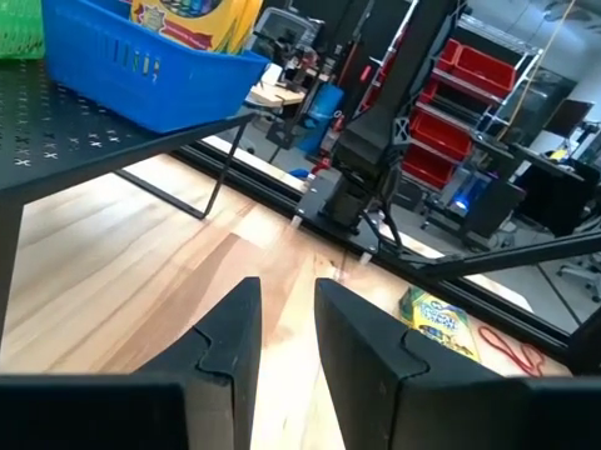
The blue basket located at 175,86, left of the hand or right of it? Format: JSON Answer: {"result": "left"}
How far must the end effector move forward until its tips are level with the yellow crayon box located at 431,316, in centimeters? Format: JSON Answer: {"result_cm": 29.3}
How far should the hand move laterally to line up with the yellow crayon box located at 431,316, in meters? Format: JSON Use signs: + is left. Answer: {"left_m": -0.188}
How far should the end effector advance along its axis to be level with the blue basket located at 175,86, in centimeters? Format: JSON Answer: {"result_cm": 15.3}
